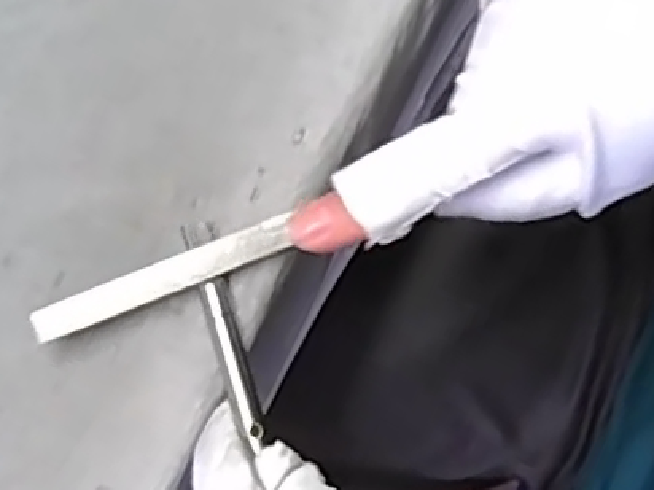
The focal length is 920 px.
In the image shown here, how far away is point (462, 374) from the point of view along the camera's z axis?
39.7cm

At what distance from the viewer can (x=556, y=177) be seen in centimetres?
25.3

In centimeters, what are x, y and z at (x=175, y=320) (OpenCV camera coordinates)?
(-4.3, 2.1, 26.1)

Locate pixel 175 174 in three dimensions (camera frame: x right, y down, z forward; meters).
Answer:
(-0.045, -0.021, 0.272)

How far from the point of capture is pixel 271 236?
0.26m

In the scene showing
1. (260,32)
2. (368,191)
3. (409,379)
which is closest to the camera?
(368,191)

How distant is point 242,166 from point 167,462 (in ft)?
0.28

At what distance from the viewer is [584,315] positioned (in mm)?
376

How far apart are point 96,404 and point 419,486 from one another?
23.2 cm

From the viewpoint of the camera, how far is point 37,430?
0.26 metres

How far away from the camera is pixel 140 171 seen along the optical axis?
272 millimetres

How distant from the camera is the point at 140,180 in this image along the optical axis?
27.2 centimetres

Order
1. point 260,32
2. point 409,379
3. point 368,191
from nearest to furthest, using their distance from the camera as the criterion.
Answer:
1. point 368,191
2. point 260,32
3. point 409,379

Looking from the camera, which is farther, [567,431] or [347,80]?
[567,431]

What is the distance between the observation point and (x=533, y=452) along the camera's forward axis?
41.5cm

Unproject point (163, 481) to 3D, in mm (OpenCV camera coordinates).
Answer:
(-45, 65, 251)

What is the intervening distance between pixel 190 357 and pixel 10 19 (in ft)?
0.39

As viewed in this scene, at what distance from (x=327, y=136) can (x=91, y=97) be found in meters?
0.07

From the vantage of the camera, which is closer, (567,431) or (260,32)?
(260,32)

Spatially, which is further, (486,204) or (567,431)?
(567,431)

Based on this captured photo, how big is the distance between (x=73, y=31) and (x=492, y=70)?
0.13 m

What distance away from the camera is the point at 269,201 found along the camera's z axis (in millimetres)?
267

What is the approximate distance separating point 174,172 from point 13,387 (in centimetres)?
7.7
